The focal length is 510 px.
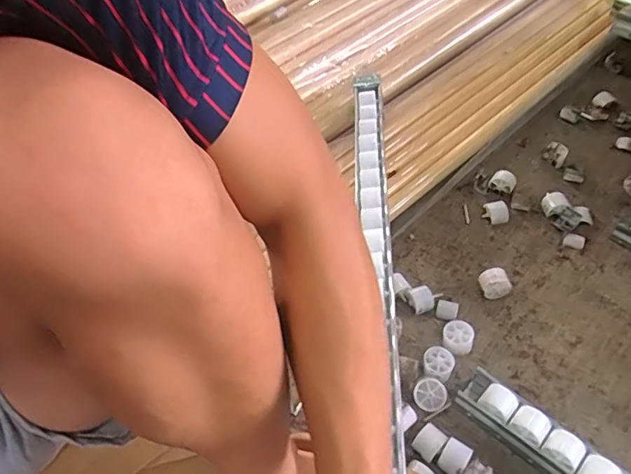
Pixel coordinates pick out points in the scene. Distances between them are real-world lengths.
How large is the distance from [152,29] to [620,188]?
73.6 centimetres

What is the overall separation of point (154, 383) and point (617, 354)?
0.556 meters

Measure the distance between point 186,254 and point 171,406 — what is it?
0.106 meters

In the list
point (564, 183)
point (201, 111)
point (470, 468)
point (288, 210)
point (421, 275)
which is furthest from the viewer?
point (564, 183)

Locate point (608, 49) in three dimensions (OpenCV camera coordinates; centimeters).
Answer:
(51.8, -33.2, 90.2)

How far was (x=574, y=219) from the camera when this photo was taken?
2.309 ft

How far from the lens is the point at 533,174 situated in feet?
2.573

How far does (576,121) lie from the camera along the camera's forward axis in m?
0.841

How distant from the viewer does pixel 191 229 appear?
0.207 meters

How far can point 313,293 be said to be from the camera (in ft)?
1.005

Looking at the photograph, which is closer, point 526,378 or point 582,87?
point 526,378

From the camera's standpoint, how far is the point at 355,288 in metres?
0.308

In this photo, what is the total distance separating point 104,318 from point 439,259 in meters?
0.552

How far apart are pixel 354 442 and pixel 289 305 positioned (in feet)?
0.304

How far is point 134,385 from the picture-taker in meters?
0.251

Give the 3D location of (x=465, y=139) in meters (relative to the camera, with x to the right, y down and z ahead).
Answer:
(0.278, -0.180, 0.946)

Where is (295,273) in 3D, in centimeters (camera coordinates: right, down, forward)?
(-1.2, 2.2, 30.9)

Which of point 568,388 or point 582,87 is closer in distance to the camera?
point 568,388

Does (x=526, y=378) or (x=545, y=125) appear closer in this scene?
(x=526, y=378)

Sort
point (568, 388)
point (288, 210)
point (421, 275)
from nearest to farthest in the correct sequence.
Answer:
point (288, 210)
point (568, 388)
point (421, 275)

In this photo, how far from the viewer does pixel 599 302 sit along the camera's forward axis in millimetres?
641

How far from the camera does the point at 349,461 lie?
1.027 feet

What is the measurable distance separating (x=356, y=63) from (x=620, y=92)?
453 millimetres
